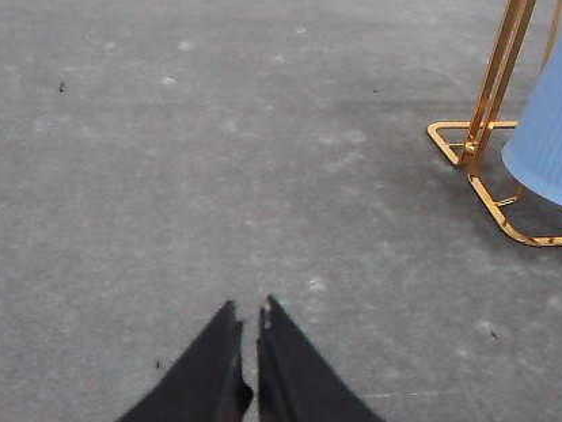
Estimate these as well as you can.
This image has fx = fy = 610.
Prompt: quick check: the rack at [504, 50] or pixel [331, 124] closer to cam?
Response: The rack at [504, 50] is closer to the camera.

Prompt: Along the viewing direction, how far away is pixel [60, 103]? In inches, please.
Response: Depth: 17 in.

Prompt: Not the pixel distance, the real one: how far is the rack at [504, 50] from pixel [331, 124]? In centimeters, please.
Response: Best guess: 12 cm.

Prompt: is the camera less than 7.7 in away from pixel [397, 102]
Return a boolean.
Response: False

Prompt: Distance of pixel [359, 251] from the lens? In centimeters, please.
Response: Looks like 32 cm.

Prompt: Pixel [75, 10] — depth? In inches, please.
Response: 22 in from the camera.

